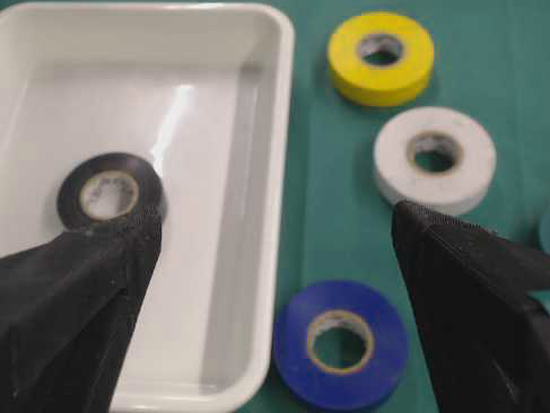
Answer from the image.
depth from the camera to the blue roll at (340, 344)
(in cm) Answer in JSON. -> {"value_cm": 41.7}
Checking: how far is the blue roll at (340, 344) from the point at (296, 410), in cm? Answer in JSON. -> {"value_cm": 4.5}
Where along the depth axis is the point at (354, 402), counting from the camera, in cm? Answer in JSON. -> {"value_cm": 38.3}
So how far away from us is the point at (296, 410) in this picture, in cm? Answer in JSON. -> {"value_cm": 40.1}
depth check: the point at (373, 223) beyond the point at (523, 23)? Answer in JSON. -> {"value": false}
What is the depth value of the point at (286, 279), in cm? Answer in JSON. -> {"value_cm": 44.2}
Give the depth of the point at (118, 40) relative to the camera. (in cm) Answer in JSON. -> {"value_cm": 53.2}
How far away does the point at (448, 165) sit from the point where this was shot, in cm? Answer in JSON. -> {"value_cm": 47.8}
